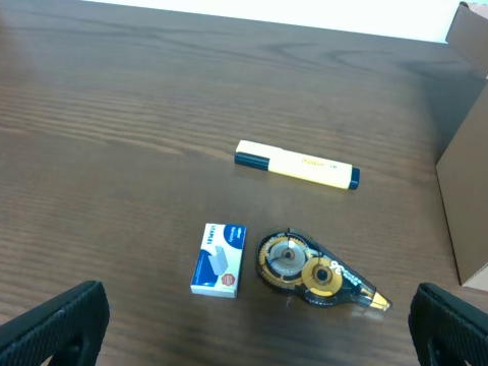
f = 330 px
Query: How far forward, along the gripper's axis, is the highlighter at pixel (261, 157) from the tips of the jaws? [cm]
Result: 22 cm
